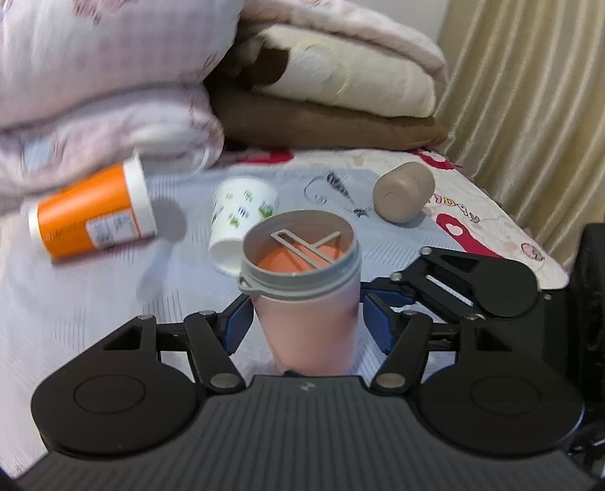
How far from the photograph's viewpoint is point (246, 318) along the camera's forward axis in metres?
0.13

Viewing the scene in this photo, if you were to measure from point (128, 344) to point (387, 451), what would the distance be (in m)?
0.09

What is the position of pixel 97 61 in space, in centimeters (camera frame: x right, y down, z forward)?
(-24.6, -20.3, 21.5)

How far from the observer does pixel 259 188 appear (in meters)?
0.28

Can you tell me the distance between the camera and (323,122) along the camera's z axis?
22.14 inches

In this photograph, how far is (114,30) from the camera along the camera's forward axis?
19.8cm

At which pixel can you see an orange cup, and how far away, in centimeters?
(94, 215), 21.1 centimeters

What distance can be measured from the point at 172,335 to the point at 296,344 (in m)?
0.07

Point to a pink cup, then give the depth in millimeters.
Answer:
(310,321), 126 millimeters

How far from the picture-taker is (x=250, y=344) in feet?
0.71

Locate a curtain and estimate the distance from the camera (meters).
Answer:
(529,113), 0.741 meters

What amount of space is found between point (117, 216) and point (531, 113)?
1.23m

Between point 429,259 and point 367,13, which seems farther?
point 367,13

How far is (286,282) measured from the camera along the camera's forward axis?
4.63 inches

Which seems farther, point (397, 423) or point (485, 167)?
point (485, 167)

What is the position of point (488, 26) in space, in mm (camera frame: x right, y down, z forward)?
(802, -910, 774)

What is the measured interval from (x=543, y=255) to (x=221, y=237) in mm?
737

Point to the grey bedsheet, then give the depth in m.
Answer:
(75, 302), 0.190 m

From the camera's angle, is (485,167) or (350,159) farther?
(485,167)

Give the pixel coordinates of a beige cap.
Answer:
(402, 191)

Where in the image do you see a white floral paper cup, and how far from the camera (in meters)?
(238, 215), 0.254 meters

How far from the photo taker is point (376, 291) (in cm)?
17.0

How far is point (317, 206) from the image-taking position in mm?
400
